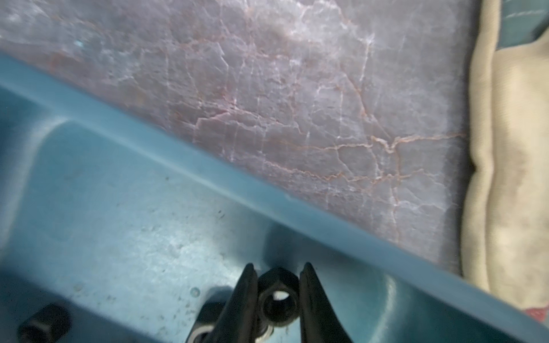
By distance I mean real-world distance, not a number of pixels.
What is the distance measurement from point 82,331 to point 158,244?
6.6cm

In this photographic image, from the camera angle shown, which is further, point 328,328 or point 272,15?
point 272,15

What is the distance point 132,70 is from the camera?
9.6cm

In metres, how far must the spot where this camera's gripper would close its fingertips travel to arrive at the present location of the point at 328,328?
0.038

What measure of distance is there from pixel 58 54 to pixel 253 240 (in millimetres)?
130

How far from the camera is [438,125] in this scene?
0.329 feet

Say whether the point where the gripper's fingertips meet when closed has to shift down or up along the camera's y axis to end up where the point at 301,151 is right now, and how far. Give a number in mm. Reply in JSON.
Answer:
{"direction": "up", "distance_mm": 59}

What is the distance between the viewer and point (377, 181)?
0.103 metres

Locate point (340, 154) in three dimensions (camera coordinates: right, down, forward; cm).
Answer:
(3.5, -0.7, 10.1)

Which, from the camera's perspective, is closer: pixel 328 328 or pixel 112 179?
pixel 328 328

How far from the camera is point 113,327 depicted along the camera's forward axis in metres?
0.107

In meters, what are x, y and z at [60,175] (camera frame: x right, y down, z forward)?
(-0.107, 0.003, 0.096)

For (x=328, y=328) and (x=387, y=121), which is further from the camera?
(x=387, y=121)

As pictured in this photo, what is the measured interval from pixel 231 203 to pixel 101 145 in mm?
70

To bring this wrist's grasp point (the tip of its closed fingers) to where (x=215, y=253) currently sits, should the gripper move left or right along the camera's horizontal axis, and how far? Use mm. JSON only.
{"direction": "left", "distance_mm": 32}

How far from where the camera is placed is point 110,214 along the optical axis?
100 mm

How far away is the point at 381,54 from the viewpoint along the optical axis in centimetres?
9.6

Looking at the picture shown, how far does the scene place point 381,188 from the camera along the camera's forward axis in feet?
0.339

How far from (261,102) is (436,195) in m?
0.105

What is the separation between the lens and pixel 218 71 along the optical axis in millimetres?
96

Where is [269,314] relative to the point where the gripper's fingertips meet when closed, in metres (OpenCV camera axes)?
(-0.003, 0.010, -0.010)

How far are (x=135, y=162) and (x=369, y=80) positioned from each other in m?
0.125

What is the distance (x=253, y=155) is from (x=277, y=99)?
0.029 m

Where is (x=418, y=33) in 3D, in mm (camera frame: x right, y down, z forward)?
(72, -63, 95)

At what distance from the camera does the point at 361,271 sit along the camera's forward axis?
0.346 feet
